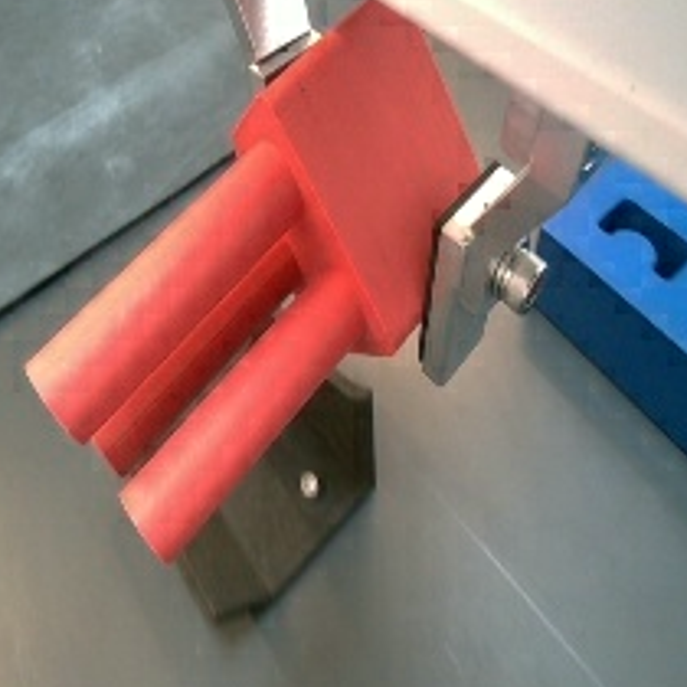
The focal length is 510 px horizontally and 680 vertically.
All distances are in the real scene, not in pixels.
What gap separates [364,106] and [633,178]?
28.4 cm

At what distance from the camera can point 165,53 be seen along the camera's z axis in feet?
1.447

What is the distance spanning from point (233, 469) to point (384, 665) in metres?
0.174

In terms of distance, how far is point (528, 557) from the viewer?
0.275 m

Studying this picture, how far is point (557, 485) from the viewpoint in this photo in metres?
0.293

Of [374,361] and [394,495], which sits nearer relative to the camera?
[394,495]

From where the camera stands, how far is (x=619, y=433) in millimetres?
306

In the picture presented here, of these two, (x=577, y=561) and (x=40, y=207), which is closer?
(x=577, y=561)

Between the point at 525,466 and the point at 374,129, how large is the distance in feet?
0.722

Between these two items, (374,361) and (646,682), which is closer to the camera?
(646,682)

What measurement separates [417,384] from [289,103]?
232 mm

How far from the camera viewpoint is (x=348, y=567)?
0.280 metres

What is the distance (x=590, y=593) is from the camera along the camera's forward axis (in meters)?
0.263

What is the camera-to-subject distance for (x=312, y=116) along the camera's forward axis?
122 millimetres

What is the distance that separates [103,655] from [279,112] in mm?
248

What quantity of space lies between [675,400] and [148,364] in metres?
0.292

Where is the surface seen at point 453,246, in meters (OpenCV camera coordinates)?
(0.025, -0.017, 0.119)

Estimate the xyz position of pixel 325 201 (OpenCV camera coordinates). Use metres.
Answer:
(-0.004, -0.026, 0.123)

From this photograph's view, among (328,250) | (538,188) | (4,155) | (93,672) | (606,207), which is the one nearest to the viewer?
(538,188)

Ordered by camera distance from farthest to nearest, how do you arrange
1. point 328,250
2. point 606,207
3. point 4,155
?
point 4,155, point 606,207, point 328,250

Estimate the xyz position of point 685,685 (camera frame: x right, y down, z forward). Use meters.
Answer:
(0.165, 0.124, 0.239)

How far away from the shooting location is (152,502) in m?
0.113

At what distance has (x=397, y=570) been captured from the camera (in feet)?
0.907
